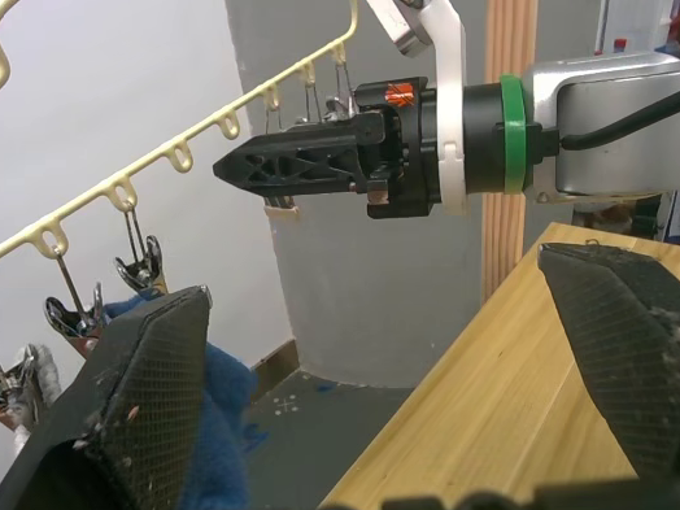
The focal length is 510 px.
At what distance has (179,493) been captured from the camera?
0.08 m

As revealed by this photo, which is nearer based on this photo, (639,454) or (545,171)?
(639,454)

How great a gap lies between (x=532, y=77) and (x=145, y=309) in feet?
0.54

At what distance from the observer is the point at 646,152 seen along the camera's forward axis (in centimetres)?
18.2

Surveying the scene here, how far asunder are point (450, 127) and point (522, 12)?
0.30 metres

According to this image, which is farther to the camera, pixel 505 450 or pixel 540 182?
pixel 505 450

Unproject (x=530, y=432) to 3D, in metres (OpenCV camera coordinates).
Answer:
(0.130, 0.121, 0.345)

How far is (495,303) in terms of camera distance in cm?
48.8

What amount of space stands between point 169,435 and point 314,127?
15.8 cm

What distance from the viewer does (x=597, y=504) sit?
0.05m

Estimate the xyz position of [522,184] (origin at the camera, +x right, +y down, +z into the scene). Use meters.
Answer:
(0.071, -0.027, 0.198)

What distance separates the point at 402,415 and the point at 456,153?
240 millimetres

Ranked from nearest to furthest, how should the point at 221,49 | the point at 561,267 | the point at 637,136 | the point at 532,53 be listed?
1. the point at 561,267
2. the point at 637,136
3. the point at 532,53
4. the point at 221,49

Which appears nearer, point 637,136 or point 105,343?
point 105,343

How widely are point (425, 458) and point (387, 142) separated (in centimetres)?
23.0

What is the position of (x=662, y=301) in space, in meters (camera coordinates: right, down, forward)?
(0.045, 0.007, 0.071)

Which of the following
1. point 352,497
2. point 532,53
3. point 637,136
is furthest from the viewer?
point 532,53

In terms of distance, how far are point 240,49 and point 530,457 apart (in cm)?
89.5

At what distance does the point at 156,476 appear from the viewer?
7.1 cm

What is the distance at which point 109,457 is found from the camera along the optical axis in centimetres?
6.2

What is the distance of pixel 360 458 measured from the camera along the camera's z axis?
1.126 ft

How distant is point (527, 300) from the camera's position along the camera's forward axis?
488 millimetres

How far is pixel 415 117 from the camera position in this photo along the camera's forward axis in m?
0.20
